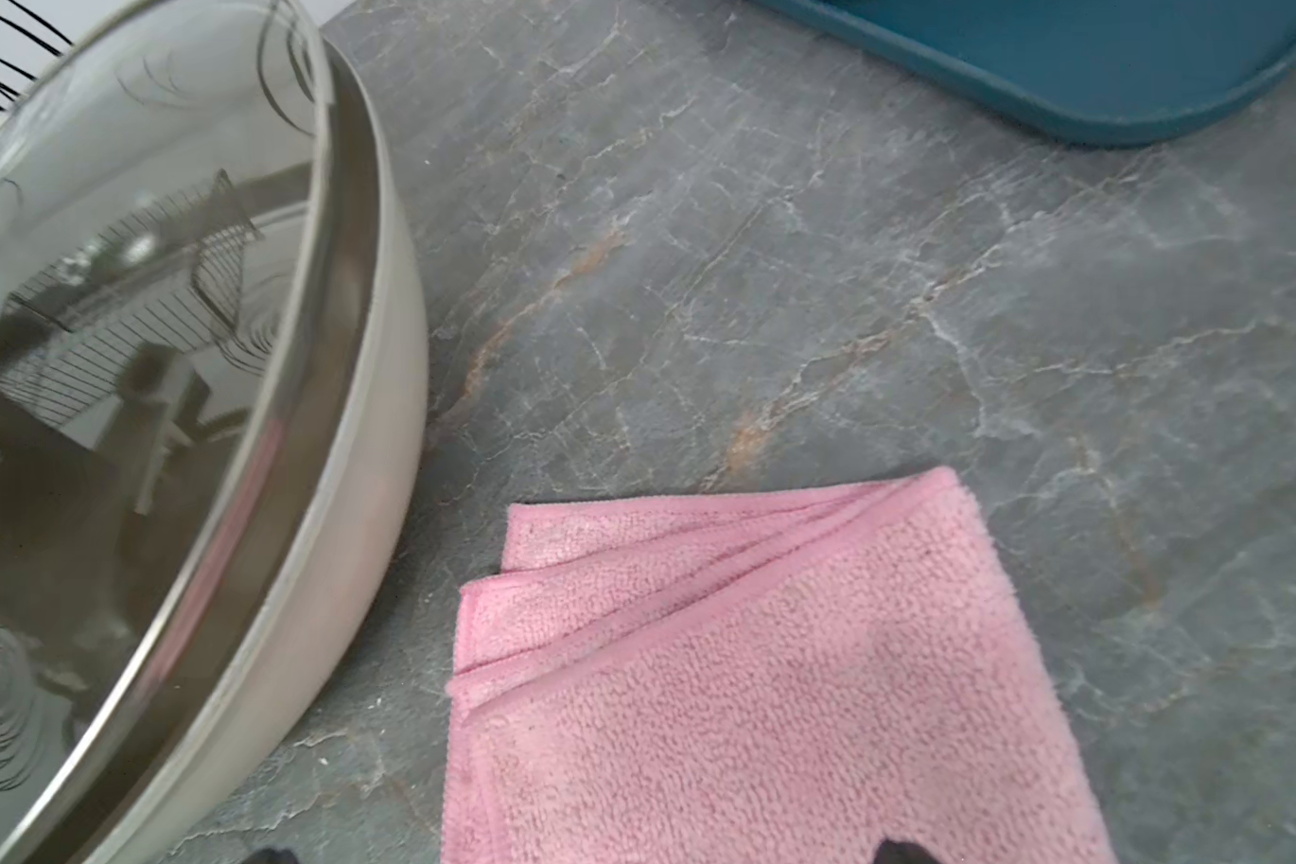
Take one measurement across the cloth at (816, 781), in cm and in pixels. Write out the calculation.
Actual size: about 16.0 cm
Edge pixels: (445, 798), (1083, 769)
Size in the image = sqrt((1083 - 445)^2 + (798 - 769)^2) = 639 px
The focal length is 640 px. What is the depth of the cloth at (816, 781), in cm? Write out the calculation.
Distance = focal length * actual size / size in the image = 640 * 16.0 / 639 = 16.0 cm
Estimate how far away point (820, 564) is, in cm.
16.6
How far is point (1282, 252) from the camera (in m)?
0.156
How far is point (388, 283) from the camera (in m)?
0.159
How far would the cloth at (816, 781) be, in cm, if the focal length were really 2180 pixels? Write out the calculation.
Distance = focal length * actual size / size in the image = 2180 * 16.0 / 639 = 54.6 cm
